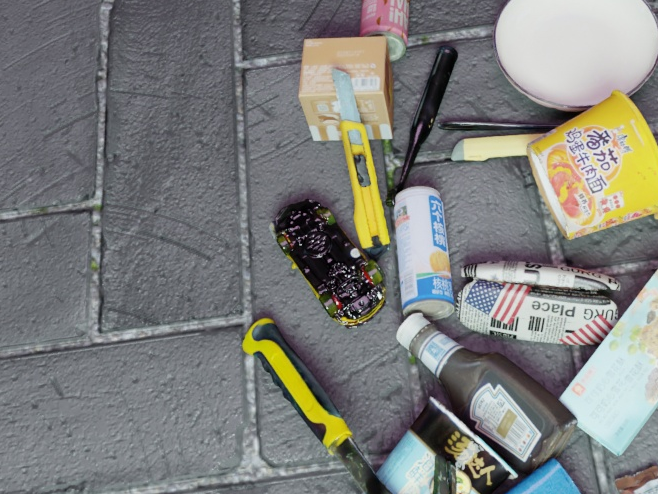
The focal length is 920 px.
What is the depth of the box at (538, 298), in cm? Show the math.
Opposite edges: (458, 294), (618, 311)
Actual size across the view ≈ 16.3 cm
Size in the image = √((618 − 458)² + (311 − 294)²) = 161 px
Distance from the camera = focal length × actual size / size in the image = 920 × 16.3 / 161 = 93.1 cm
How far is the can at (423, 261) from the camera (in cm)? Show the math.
Opposite edges: (416, 185), (430, 318)
Actual size across the view ≈ 13.9 cm
Size in the image = √((430 − 416)² + (318 − 185)²) = 134 px
Distance from the camera = focal length × actual size / size in the image = 920 × 13.9 / 134 = 95.4 cm
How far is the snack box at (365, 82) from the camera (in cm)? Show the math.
Opposite edges: (339, 37), (339, 140)
Actual size across the view ≈ 11.5 cm
Size in the image = 140 − 37 = 103 px
Distance from the camera = focal length × actual size / size in the image = 920 × 11.5 / 103 = 102.7 cm
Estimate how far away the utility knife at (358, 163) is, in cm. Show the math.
Opposite edges: (338, 68), (377, 256)
Actual size across the view ≈ 20.2 cm
Size in the image = √((377 − 338)² + (256 − 68)²) = 192 px
Distance from the camera = focal length × actual size / size in the image = 920 × 20.2 / 192 = 96.8 cm
